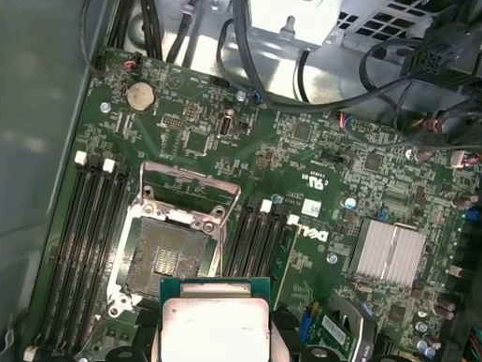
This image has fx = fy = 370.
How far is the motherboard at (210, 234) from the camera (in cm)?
28.5
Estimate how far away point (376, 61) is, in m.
0.293
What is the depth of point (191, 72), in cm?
27.7
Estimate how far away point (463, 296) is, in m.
0.276
